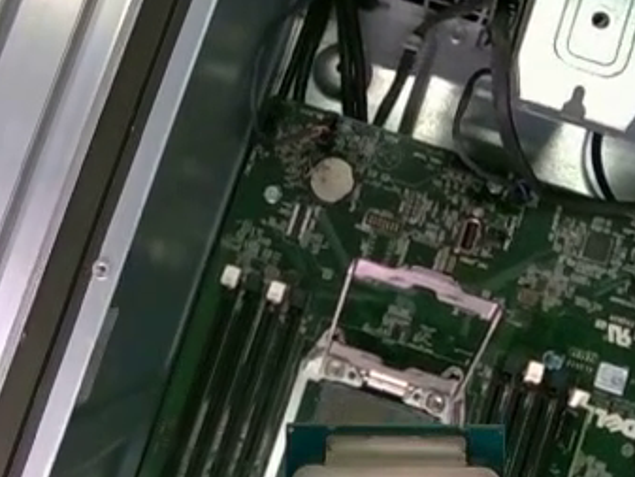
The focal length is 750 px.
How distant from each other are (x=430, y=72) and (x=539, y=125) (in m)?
0.058

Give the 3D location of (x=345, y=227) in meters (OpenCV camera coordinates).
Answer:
(0.013, -0.005, 0.338)

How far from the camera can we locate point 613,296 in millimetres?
328

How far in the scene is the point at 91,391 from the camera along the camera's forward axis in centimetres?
23.6

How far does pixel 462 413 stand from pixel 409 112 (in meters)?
0.141

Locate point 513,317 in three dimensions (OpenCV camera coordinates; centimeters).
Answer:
(8.7, 3.5, 33.1)

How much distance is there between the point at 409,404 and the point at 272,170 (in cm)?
12.1

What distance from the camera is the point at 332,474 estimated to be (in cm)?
14.9

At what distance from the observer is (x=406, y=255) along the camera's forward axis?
335mm

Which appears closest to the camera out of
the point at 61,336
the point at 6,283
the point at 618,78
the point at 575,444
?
the point at 61,336

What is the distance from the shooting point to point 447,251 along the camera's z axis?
1.097 ft

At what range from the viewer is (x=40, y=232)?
1.196 ft

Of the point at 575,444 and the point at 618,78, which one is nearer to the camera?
the point at 618,78

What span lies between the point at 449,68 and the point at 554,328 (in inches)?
5.15

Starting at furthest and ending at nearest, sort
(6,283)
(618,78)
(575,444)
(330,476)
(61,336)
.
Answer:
(6,283)
(575,444)
(618,78)
(61,336)
(330,476)

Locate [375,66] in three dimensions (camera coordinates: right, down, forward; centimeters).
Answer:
(2.9, -8.3, 35.8)

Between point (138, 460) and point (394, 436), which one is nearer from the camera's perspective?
point (394, 436)

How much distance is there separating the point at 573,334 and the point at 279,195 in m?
0.145

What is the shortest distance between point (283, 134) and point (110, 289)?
0.167m

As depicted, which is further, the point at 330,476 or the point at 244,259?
the point at 244,259

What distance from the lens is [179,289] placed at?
30.8cm

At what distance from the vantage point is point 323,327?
335 mm

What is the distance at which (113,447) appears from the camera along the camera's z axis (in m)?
0.291
